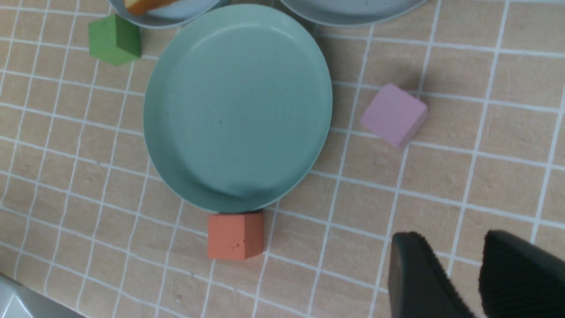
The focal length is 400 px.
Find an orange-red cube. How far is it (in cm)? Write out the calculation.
Location: (234, 229)
Edges: (208, 236), (263, 236)
Span in the image = 263 - 208 = 55 px
Actual span ≈ 4.6 cm
Depth = focal length * actual span / span in the image = 400 * 4.6 / 55 = 33.5 cm
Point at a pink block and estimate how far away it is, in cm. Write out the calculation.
Location: (395, 115)
Edges: (371, 101), (417, 130)
Span in the image = sqrt((417 - 371)^2 + (130 - 101)^2) = 54 px
Actual span ≈ 3.9 cm
Depth = focal length * actual span / span in the image = 400 * 3.9 / 54 = 28.9 cm
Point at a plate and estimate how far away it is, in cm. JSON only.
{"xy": [238, 105], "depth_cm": 36.8}
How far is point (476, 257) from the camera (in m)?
0.29
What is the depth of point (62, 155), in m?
0.44
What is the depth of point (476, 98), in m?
0.30
